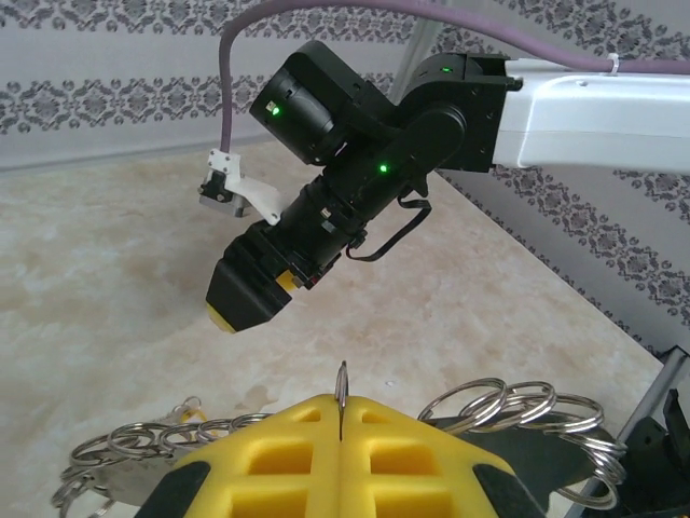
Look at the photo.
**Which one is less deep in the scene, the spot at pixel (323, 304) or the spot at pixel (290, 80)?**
spot at pixel (290, 80)

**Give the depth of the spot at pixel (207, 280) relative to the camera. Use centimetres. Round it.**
53

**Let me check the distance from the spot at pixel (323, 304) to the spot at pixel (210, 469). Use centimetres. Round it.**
49

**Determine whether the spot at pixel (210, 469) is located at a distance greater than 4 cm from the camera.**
yes

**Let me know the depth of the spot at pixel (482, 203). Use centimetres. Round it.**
92

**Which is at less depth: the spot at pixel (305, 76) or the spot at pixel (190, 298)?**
spot at pixel (305, 76)

